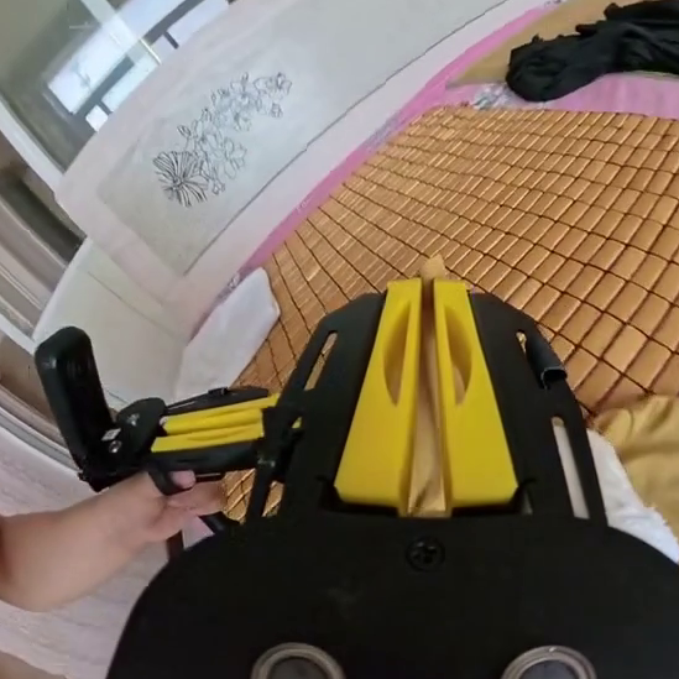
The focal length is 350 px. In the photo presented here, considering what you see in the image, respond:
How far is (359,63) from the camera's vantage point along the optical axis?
29.49 inches

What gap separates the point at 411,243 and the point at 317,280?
203 millimetres

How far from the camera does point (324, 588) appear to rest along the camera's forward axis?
0.157ft

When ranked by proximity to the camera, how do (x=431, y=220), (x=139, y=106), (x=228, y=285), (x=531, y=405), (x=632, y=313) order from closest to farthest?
1. (x=531, y=405)
2. (x=632, y=313)
3. (x=431, y=220)
4. (x=139, y=106)
5. (x=228, y=285)

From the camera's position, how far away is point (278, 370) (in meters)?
0.56

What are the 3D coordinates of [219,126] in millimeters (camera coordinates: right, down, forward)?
(-337, -519, 778)

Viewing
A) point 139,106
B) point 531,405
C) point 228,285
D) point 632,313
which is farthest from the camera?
point 228,285

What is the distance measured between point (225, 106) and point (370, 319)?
923mm

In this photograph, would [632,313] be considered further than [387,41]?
No

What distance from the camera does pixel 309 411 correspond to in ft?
0.26

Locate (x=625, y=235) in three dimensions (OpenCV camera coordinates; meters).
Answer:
(0.280, -0.097, 0.255)

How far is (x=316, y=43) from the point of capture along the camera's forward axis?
0.71m

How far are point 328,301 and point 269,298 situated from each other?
0.15 metres

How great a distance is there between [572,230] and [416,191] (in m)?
0.32

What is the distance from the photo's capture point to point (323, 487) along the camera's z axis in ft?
0.22

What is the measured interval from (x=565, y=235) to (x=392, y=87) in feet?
2.52

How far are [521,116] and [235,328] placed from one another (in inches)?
26.93

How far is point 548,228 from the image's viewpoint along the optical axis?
1.086ft

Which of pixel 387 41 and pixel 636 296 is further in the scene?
pixel 387 41

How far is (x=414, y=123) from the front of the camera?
2.392 feet

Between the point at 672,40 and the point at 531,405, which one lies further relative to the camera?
the point at 672,40

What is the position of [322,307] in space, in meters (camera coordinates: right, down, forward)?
(-0.029, -0.052, 0.578)

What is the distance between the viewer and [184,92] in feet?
2.34
